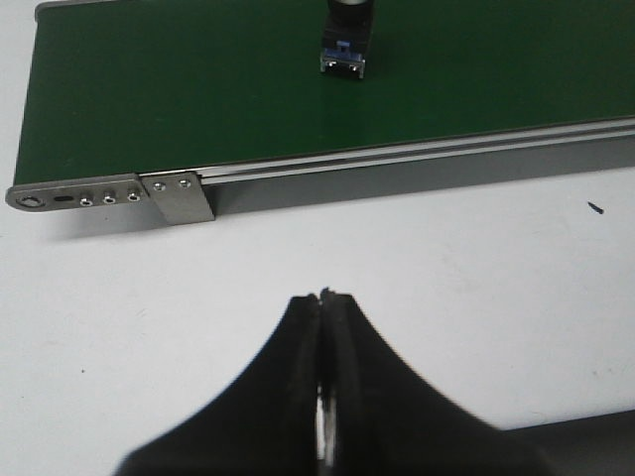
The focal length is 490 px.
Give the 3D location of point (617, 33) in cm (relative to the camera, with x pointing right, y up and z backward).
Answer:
(21.8, 13.5, -35.8)

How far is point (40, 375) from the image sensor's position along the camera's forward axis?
0.32 metres

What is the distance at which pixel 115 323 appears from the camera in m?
0.34

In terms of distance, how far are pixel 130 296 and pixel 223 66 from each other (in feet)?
0.57

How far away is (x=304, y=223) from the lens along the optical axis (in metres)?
0.37

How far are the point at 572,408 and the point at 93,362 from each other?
31.1cm

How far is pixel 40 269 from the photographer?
0.35m

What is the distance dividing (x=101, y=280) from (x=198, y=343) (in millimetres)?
85

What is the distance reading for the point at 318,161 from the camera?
0.31 meters

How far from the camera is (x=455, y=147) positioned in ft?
1.06

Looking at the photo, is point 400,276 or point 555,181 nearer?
point 400,276

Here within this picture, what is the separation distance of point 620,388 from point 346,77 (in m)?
0.27

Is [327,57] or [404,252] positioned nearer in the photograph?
[327,57]

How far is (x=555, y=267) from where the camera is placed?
1.170 feet

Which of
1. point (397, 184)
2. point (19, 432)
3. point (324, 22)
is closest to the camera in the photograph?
point (19, 432)

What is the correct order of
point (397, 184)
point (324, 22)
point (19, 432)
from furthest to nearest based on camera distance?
point (397, 184) → point (324, 22) → point (19, 432)

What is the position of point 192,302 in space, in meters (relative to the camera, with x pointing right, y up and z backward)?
(-0.087, -0.059, -0.342)

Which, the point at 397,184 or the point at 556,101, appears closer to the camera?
the point at 556,101

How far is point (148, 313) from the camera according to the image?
1.110ft

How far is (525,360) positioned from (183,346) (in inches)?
8.99

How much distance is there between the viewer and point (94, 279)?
0.35 meters

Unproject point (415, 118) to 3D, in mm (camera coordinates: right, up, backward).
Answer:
(64, 66, -325)

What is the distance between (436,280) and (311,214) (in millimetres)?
104
